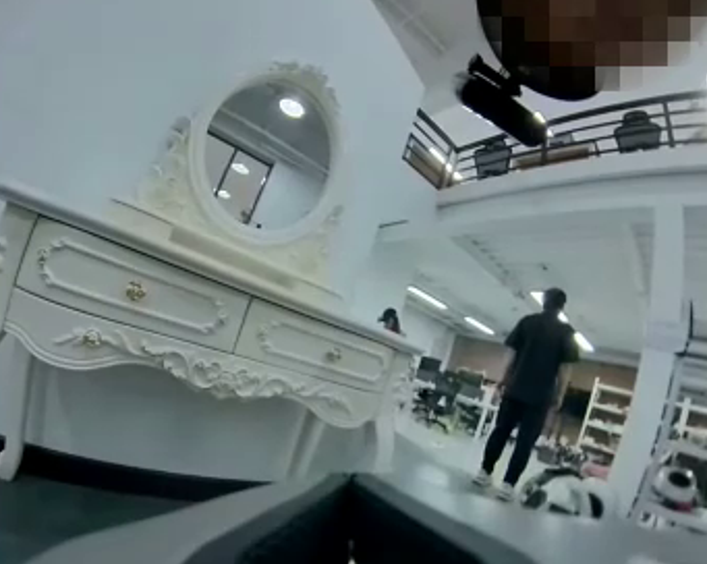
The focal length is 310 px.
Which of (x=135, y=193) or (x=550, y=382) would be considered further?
(x=550, y=382)

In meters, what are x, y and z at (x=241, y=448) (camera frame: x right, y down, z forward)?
(-0.401, 0.594, 0.980)

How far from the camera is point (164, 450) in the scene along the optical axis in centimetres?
83.3

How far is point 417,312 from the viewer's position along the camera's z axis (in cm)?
582.1

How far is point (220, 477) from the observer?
935 mm

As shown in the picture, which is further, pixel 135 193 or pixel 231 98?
pixel 231 98

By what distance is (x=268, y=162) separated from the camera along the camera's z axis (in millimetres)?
1067

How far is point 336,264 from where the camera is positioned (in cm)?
117.2

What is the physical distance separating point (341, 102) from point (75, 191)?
3.192ft

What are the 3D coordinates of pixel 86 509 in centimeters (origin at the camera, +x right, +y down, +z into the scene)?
(-77.3, 63.3, 57.9)

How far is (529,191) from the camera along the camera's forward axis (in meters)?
2.87

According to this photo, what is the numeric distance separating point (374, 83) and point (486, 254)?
3.60 meters

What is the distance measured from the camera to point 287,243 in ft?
3.44

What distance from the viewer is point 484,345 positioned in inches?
233.15

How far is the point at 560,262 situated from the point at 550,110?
94.37 inches

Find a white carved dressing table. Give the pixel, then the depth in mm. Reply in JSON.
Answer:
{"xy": [189, 307], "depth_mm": 526}

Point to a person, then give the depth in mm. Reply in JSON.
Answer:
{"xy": [529, 378], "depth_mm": 2147}

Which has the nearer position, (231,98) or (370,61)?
(231,98)

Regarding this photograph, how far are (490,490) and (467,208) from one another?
2851mm
